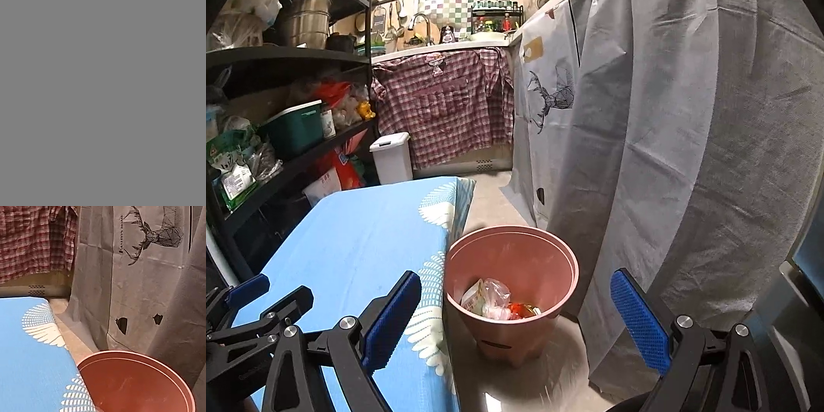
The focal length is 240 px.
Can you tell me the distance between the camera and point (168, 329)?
0.545m

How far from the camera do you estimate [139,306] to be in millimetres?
733

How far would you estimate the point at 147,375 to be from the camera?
53.8cm

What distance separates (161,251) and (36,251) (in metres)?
0.867

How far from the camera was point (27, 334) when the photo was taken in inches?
18.61

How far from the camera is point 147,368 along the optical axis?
53.7 cm

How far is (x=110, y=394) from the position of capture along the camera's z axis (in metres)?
0.554

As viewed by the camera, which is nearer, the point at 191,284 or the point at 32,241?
the point at 191,284

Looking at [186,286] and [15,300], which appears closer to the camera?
[186,286]

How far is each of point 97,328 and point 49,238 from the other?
609 millimetres

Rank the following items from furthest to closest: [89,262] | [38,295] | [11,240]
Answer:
[38,295]
[11,240]
[89,262]

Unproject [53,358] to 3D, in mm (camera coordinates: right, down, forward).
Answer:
(-87, 86, 410)

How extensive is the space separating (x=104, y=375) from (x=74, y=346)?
0.540 meters

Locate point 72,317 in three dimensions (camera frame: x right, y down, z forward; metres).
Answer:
(-0.160, 0.044, 1.276)

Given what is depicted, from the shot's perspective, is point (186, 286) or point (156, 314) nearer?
point (186, 286)

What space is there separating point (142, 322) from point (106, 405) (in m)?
0.282

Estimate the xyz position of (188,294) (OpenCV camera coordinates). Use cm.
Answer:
(18.7, -3.7, 51.0)

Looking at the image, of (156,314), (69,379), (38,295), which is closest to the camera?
(69,379)

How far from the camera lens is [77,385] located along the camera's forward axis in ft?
1.160

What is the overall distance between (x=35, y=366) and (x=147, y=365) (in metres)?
0.266

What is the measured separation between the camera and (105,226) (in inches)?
34.55

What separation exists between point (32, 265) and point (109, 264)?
62.6cm

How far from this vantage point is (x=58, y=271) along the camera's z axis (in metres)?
1.434
